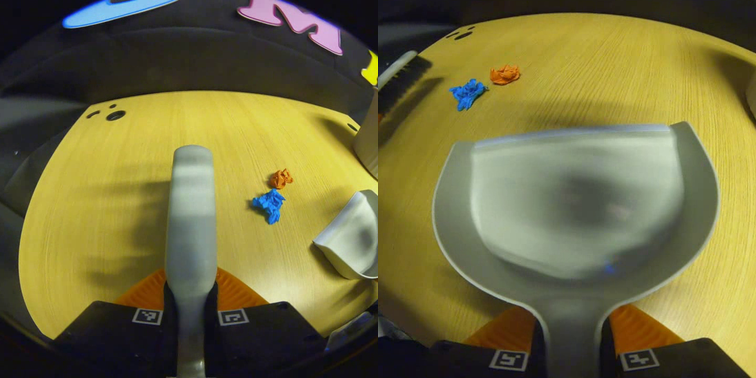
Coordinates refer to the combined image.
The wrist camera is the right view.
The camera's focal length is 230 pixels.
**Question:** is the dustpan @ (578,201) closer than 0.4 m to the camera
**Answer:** Yes

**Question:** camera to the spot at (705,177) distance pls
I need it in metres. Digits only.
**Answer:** 0.137

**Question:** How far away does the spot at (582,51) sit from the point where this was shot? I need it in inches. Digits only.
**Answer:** 10.5

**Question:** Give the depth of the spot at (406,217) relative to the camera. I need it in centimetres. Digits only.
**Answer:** 19.1

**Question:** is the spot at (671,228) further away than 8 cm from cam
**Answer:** Yes

